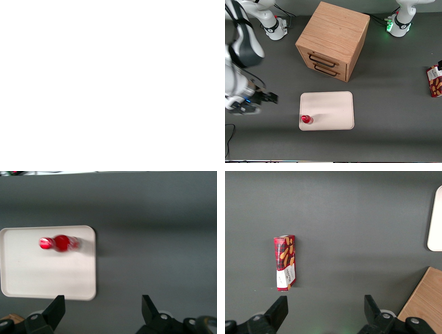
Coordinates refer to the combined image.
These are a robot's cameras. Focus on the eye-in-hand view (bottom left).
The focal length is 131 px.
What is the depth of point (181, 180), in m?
0.427
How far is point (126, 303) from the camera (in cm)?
46.6
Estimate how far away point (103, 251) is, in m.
0.464
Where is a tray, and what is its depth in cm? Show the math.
Pixel: (40, 275)
Edges: (48, 227), (48, 298)
Apparent span = 298 - 227 = 71 px
True span: about 26.8 cm
Depth = focal length * true span / apparent span = 131 * 26.8 / 71 = 49.4 cm
